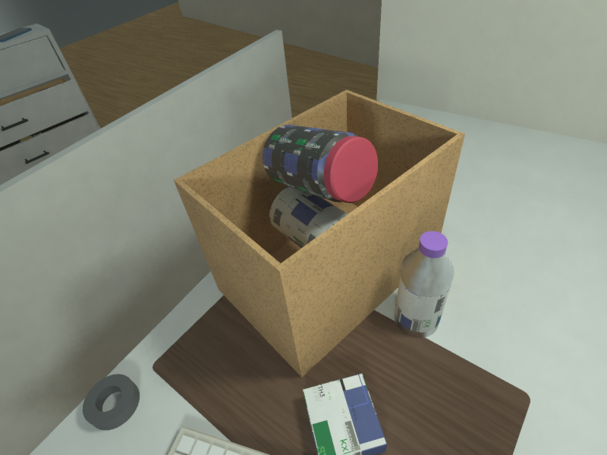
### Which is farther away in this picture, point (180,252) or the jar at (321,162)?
Point (180,252)

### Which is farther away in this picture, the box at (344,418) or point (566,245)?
Point (566,245)

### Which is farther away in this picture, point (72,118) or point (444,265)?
Point (72,118)

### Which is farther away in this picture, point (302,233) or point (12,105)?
Point (12,105)

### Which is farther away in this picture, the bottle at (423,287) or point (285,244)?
Point (285,244)

